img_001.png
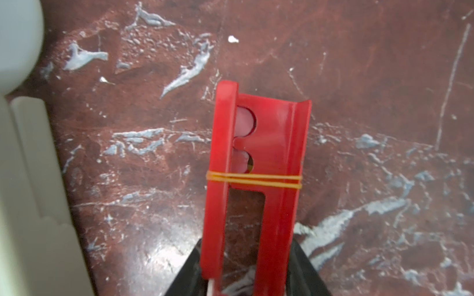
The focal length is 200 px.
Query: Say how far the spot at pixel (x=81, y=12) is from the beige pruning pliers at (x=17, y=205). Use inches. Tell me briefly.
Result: Approximately 3.8 inches.
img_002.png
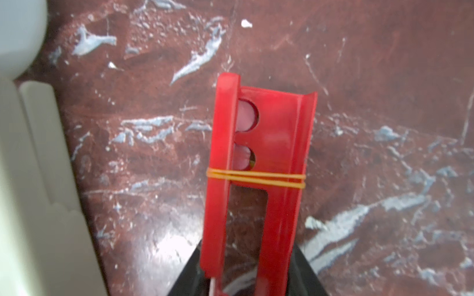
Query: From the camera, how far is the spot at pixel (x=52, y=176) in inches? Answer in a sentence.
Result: That's 4.0 inches.
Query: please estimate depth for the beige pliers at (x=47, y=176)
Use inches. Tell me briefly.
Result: Roughly 3.9 inches from the viewpoint.
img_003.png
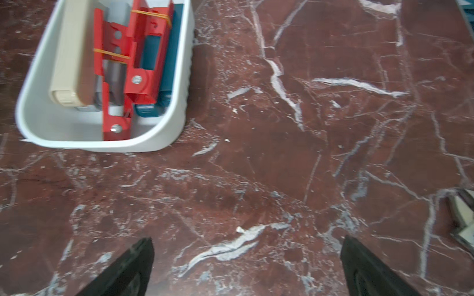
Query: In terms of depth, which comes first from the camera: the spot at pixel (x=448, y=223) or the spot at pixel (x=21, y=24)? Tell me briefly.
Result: The spot at pixel (x=448, y=223), by the look of it.
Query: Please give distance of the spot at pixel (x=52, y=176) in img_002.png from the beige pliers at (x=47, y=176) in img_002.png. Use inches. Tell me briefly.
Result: Somewhere around 0.1 inches.
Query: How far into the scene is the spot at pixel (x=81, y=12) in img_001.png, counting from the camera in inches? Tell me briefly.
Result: Estimated at 4.3 inches.
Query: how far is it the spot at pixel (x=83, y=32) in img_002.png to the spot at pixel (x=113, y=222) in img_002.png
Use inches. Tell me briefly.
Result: ~3.9 inches
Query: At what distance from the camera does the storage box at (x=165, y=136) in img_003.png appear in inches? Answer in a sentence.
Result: Its depth is about 8.5 inches.
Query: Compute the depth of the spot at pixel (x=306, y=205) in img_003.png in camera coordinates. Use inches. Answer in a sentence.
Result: The camera is 9.0 inches from the spot at pixel (x=306, y=205) in img_003.png.
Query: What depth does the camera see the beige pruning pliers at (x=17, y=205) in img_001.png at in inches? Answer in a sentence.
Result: Its depth is about 3.6 inches.
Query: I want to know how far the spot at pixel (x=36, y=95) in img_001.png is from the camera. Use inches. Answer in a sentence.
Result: Its depth is about 4.6 inches.
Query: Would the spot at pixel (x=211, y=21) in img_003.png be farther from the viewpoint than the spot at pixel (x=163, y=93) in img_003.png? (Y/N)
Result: Y
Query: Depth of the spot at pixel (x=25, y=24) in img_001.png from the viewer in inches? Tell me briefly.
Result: Looks like 4.0 inches.
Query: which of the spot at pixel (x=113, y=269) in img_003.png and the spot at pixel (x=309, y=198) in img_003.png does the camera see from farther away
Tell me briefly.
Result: the spot at pixel (x=309, y=198) in img_003.png
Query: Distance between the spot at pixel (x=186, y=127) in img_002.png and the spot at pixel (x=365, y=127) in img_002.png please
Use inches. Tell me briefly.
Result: Close to 3.6 inches.
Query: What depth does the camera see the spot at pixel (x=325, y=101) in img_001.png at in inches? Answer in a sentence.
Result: It's roughly 3.9 inches from the lens.
